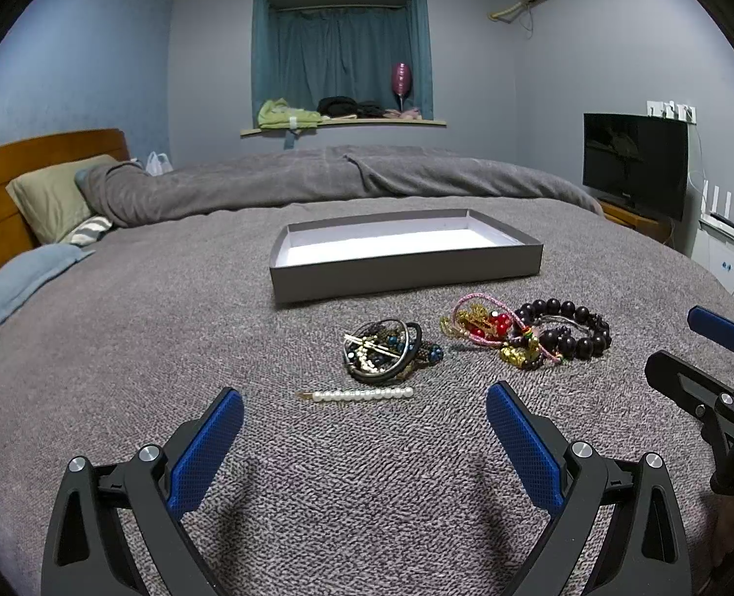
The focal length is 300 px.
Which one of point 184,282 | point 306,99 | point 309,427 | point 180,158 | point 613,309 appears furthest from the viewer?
point 306,99

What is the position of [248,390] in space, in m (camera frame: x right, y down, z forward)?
(-0.074, 0.057, 0.170)

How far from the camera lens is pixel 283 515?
3.94 inches

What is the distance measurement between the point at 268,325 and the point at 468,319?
6.46 inches

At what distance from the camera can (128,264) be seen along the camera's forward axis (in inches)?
17.94

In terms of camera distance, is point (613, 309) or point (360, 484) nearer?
point (360, 484)

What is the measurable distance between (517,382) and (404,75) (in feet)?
9.698

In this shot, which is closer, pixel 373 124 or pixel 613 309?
pixel 613 309

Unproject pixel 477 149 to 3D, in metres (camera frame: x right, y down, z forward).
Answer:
(0.934, -1.257, 2.211)

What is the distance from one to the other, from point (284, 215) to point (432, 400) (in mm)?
600

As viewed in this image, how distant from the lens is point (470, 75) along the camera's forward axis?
1.883 m

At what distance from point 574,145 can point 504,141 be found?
779mm

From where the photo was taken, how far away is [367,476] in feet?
0.384

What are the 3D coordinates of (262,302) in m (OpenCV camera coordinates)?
(-0.104, 0.005, 0.290)

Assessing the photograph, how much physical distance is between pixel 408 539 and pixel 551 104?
2.530 metres

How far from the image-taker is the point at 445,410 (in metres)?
0.147

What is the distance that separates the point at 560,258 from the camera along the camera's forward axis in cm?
34.5

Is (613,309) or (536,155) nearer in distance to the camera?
(613,309)

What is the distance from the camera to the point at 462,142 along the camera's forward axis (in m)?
2.179

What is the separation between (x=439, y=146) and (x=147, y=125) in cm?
229.9

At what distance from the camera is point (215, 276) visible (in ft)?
1.187

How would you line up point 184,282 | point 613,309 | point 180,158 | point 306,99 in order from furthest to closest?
1. point 306,99
2. point 180,158
3. point 184,282
4. point 613,309

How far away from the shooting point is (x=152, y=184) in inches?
35.07
